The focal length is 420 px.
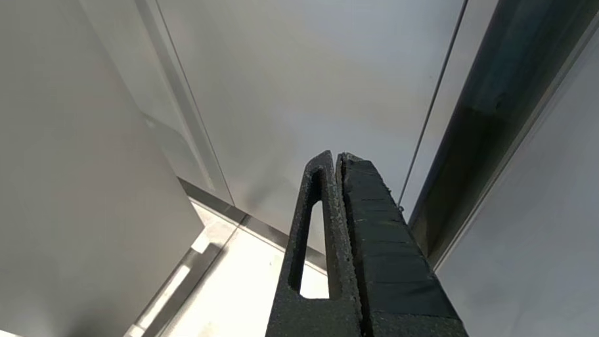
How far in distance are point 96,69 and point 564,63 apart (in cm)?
43.8

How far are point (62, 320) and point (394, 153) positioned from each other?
525 mm

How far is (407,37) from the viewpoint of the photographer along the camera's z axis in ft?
1.063

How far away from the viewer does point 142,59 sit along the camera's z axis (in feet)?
1.869

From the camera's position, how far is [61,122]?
17.56 inches

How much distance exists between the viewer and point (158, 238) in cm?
72.5

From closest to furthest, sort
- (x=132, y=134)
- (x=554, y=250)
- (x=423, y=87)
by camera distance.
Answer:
1. (x=554, y=250)
2. (x=423, y=87)
3. (x=132, y=134)

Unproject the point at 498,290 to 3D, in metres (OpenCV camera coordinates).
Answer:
(0.173, 0.107, 0.357)

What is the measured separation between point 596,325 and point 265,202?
0.528m

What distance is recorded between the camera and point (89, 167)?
0.509 m

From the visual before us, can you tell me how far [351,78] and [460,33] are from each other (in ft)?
0.372

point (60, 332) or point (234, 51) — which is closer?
point (234, 51)

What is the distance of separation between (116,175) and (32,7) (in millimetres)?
245

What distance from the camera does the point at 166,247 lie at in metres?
0.762

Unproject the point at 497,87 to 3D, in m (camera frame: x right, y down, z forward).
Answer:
(0.153, -0.063, 0.323)

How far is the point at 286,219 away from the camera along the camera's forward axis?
0.769 meters

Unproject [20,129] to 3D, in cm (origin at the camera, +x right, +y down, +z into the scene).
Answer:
(-27.5, -3.9, 40.8)

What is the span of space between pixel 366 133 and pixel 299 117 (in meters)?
0.084

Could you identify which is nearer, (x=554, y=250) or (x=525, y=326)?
(x=554, y=250)

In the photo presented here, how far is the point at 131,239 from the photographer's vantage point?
656mm

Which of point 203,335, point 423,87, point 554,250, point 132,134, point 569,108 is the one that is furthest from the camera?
point 203,335

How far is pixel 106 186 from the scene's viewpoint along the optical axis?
1.812ft

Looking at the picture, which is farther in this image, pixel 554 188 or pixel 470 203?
pixel 470 203
